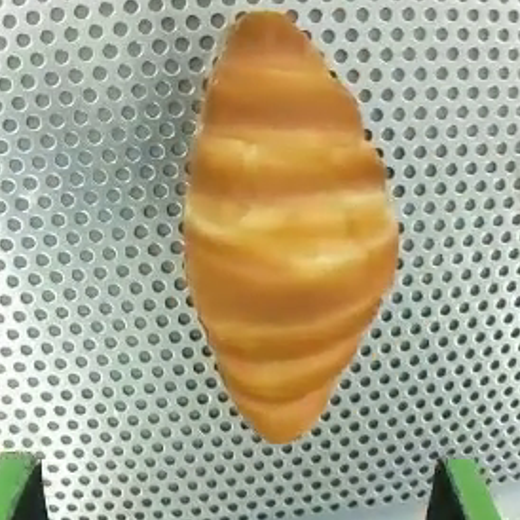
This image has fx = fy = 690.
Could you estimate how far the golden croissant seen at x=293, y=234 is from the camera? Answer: ~0.195 m
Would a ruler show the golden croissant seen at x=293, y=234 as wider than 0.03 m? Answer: yes
